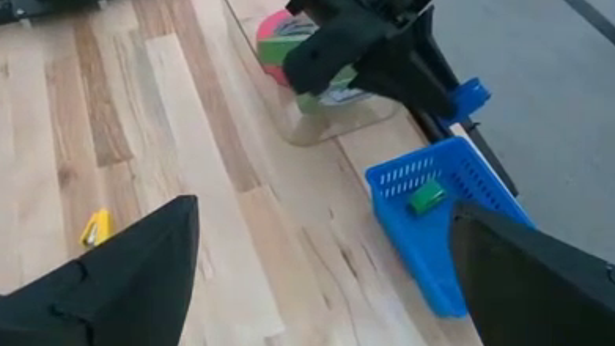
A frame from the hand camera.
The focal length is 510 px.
How far is the blue slotted plastic basket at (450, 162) in front of your fingers, counting only the direction they point?
Answer: 382 mm from the fingertips.
Relative to my fingertips, how far to the side is the blue slotted plastic basket?
Answer: Probably 165 mm to the right.
